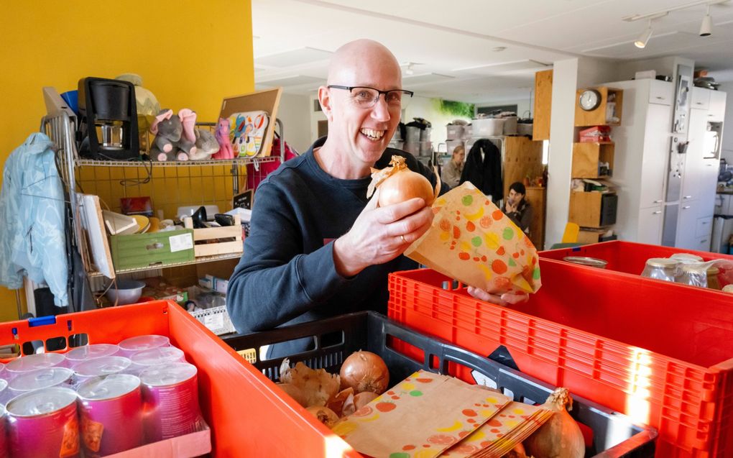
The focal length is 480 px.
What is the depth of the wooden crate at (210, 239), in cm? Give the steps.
Opposite edges: (184, 227), (242, 228)
Real size: about 33.3 cm
Size in the image = sqrt((242 - 184)^2 + (228 - 227)^2) = 58 px
Depth = focal length * real size / size in the image = 480 * 33.3 / 58 = 275.6 cm
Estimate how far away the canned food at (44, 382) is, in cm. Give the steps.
Opposite edges: (9, 386), (73, 372)
Real size: about 11.2 cm
Size in the image = sqrt((73 - 9)^2 + (386 - 372)^2) = 66 px
Depth = focal length * real size / size in the image = 480 * 11.2 / 66 = 81.5 cm
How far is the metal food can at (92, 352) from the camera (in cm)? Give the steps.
Opposite edges: (66, 357), (118, 346)
Real size: about 10.4 cm
Size in the image = sqrt((118 - 66)^2 + (357 - 346)^2) = 53 px
Depth = focal length * real size / size in the image = 480 * 10.4 / 53 = 94.2 cm
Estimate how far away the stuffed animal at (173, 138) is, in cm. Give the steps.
Opposite edges: (170, 109), (170, 161)
Real size: about 28.0 cm
Size in the image = 161 - 109 = 52 px
Depth = focal length * real size / size in the image = 480 * 28.0 / 52 = 258.5 cm
